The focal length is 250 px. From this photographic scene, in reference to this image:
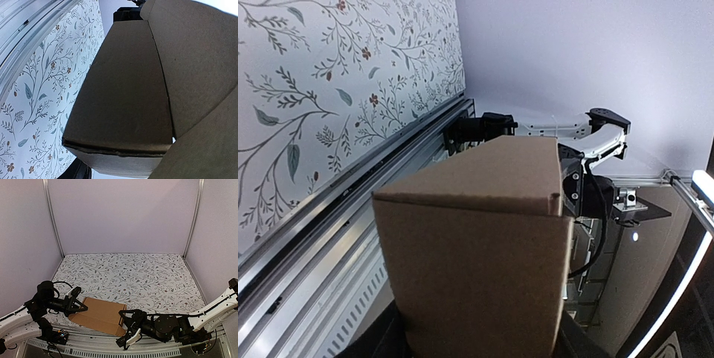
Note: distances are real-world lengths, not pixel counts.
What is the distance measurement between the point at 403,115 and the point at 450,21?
1.235 feet

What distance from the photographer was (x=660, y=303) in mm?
2416

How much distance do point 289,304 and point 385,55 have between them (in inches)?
12.97

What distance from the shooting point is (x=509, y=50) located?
708 millimetres

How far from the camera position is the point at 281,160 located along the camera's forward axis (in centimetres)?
17.3

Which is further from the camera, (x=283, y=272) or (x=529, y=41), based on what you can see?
(x=529, y=41)

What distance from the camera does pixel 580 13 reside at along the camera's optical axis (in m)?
0.61

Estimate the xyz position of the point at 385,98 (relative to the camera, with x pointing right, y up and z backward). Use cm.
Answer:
(-12.5, 10.9, -33.3)

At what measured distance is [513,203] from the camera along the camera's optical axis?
55 millimetres

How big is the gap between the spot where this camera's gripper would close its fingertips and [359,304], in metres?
0.24

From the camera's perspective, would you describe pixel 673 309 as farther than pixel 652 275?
No

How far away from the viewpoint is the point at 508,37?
2.267ft

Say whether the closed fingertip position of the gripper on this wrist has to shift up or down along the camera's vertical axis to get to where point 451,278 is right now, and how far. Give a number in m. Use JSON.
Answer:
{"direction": "up", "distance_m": 0.025}

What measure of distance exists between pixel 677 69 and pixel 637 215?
518 millimetres

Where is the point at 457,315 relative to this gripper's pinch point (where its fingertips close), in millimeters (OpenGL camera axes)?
(-5, 12, 26)

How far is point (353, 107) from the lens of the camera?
10.52 inches

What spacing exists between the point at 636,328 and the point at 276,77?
448.2 cm

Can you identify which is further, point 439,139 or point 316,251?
point 439,139

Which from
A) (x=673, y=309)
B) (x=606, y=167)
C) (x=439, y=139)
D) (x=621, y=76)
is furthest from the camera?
(x=673, y=309)

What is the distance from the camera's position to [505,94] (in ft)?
2.52

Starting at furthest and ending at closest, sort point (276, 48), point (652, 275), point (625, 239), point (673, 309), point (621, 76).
point (625, 239)
point (652, 275)
point (673, 309)
point (621, 76)
point (276, 48)

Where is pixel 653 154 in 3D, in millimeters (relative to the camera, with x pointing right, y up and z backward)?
(636, 72, -737)

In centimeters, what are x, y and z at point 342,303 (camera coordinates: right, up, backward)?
(-14.7, -14.3, -23.3)

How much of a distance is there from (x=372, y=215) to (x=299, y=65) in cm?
19.8

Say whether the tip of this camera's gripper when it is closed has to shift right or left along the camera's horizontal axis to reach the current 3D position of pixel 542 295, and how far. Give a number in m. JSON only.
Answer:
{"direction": "right", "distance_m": 0.017}

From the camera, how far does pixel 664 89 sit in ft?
2.10

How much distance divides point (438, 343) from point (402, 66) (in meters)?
0.39
